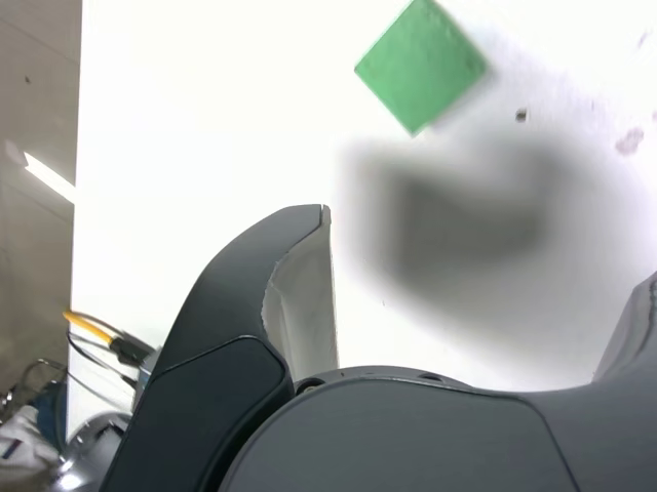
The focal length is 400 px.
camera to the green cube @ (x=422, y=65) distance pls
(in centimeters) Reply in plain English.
The distance between the lens and the green cube @ (x=422, y=65) is 16.4 cm.
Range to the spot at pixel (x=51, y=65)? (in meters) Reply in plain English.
The distance between the lens and the spot at pixel (x=51, y=65) is 1.182 m.
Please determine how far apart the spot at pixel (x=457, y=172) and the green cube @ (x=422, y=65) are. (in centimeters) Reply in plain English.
Straight-line distance, the spot at pixel (x=457, y=172) to the green cube @ (x=422, y=65): 7.3 cm.
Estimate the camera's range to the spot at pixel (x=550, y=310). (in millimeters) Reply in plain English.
From the lens, the spot at pixel (x=550, y=310) is about 240 mm away.
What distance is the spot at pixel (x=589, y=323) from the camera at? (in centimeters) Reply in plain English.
The distance from the camera to the spot at pixel (x=589, y=323) is 23.6 cm.
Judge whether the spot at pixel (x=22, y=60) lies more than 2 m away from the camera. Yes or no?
no
